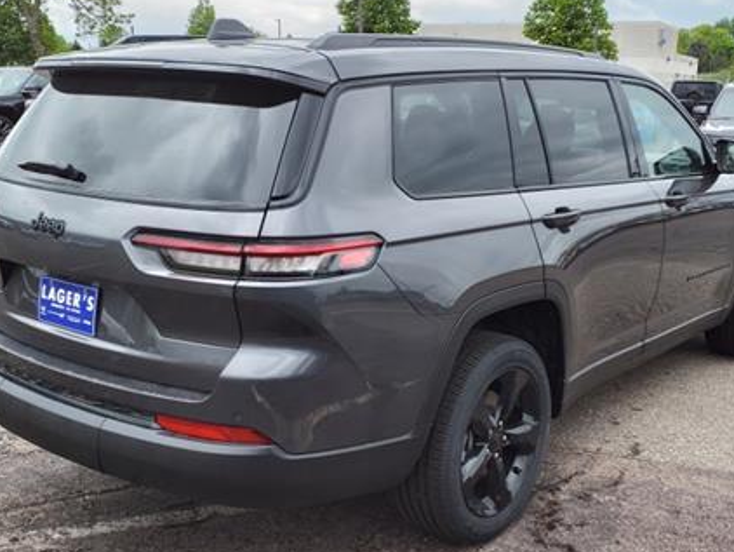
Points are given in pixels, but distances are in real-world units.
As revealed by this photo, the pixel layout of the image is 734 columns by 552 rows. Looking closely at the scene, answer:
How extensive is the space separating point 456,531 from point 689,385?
2454mm

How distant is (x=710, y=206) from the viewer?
4.75 meters

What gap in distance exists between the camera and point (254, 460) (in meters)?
2.71

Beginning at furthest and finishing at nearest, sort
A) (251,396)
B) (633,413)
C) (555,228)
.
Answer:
(633,413)
(555,228)
(251,396)

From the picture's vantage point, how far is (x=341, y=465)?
283 cm

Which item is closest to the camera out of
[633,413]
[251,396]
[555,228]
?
[251,396]

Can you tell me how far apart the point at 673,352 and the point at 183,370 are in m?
3.92

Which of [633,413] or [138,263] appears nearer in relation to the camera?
[138,263]

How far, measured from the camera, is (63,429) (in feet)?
9.89

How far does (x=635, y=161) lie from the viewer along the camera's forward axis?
4.23 meters

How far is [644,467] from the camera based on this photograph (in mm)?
4060

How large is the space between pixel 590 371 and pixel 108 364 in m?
2.01

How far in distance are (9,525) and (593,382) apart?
240cm

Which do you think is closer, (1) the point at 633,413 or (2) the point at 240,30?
(2) the point at 240,30

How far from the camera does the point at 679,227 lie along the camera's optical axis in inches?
175

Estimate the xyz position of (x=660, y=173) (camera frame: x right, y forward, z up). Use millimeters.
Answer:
(1380, 4408, 484)

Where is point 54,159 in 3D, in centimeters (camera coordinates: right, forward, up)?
(-105, 324, 39)

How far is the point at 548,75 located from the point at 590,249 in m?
0.73

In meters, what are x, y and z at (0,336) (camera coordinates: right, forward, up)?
(-1.29, 3.39, -0.22)

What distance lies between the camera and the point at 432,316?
115 inches

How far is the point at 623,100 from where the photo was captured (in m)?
4.28

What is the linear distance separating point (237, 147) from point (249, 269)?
401 millimetres
